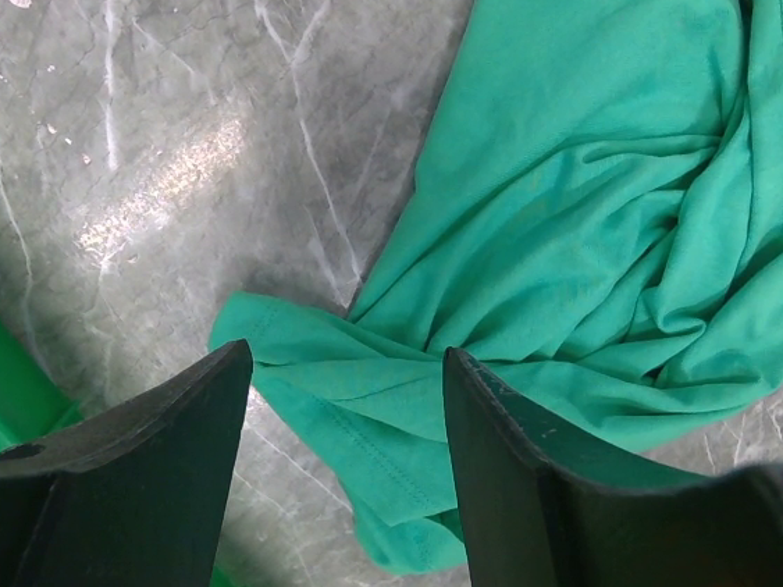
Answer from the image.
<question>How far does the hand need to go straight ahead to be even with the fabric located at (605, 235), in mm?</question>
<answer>72</answer>
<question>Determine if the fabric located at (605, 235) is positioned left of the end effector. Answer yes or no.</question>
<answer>No</answer>
